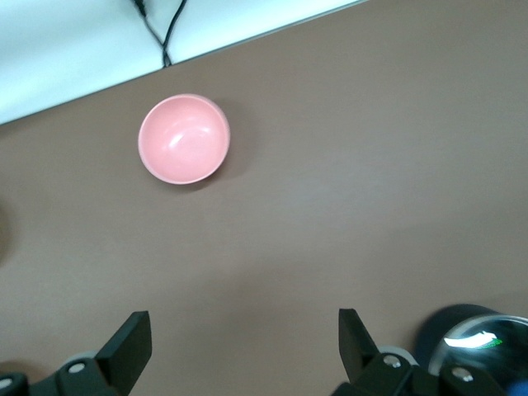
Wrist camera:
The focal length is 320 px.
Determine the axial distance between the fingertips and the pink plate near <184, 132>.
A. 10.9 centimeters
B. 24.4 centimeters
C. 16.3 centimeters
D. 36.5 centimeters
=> D.
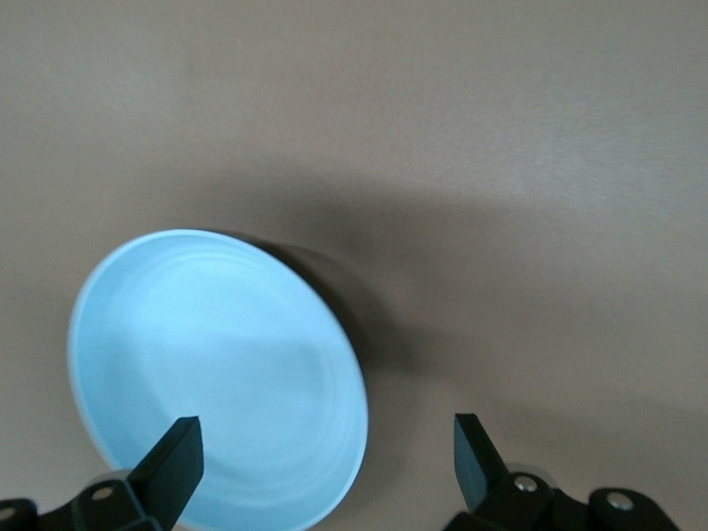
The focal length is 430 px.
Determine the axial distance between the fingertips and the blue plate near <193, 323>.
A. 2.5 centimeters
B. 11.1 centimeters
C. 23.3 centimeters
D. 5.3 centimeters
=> B.
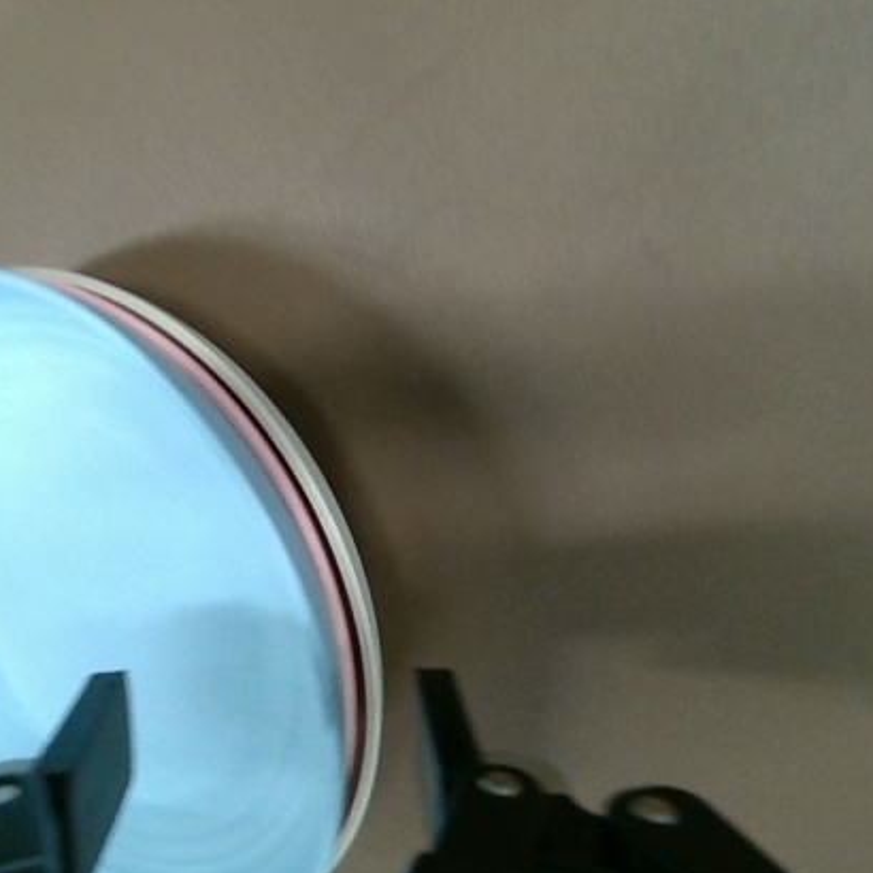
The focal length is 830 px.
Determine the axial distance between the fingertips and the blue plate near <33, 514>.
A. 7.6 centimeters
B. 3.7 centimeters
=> A.
